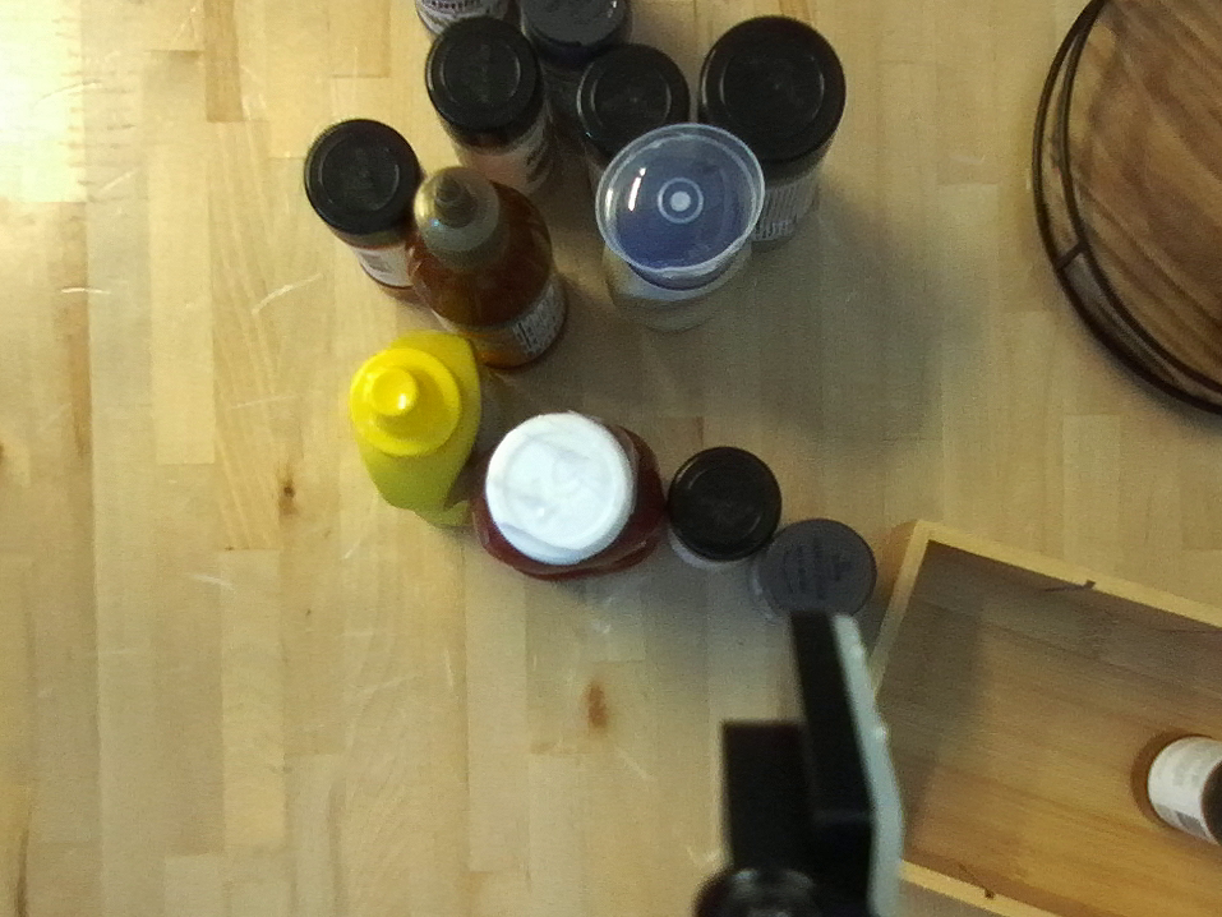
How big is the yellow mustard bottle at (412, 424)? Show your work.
Physical size ≈ 6.9 cm
Edge pixels: (403, 508), (423, 333)
Apparent size = √((423 − 403)² + (508 − 333)²) = 176 px
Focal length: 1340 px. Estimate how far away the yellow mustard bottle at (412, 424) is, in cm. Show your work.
Depth = focal length × physical size / apparent size = 1340 × 6.9 / 176 = 52.5 cm
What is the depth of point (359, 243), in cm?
52.6
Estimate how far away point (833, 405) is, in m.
0.627
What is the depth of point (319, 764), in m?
0.624
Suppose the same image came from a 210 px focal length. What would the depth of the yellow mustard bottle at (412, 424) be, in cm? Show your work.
Depth = focal length × physical size / apparent size = 210 × 6.9 / 176 = 8.2 cm
